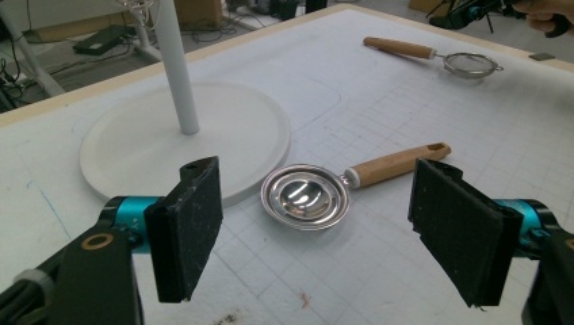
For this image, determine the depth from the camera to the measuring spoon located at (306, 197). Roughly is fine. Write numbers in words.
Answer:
two hundred forty-six millimetres
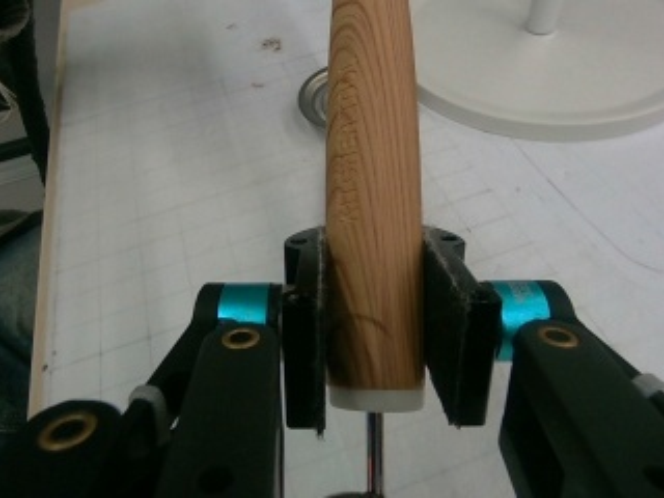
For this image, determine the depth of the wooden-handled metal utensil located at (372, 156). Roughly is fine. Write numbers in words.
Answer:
eighty-four millimetres
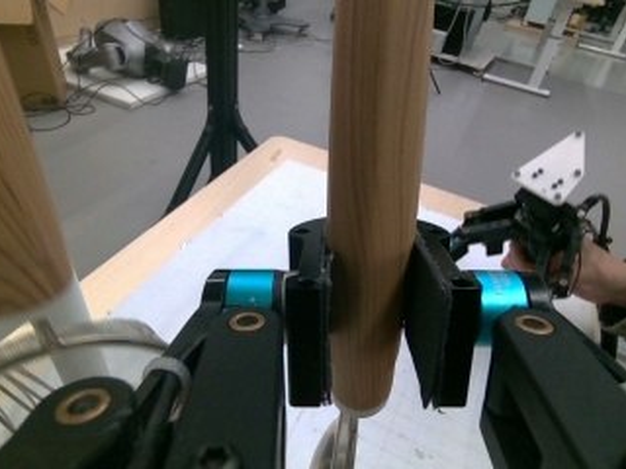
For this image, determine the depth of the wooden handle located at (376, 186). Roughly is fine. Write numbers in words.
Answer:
eighty-two millimetres
